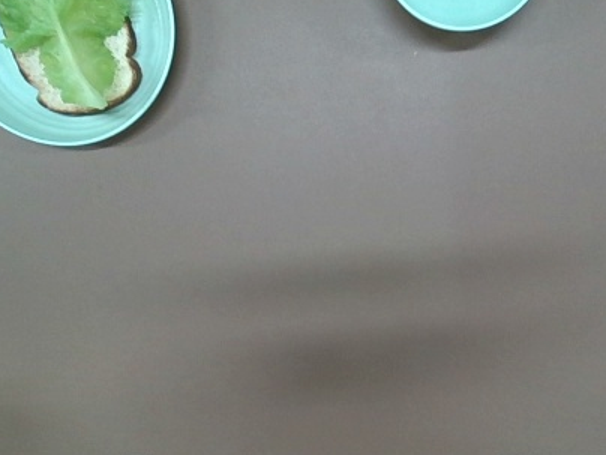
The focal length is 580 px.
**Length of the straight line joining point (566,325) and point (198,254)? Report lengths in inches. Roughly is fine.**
14 inches

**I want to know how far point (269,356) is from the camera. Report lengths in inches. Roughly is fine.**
22 inches

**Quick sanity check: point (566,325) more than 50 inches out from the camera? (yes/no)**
no

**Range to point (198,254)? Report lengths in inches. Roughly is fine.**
22 inches

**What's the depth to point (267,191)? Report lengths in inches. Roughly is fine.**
21 inches

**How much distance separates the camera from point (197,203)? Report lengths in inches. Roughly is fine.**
21 inches

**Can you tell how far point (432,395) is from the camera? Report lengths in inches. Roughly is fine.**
21 inches

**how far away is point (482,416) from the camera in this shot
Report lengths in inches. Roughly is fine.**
21 inches

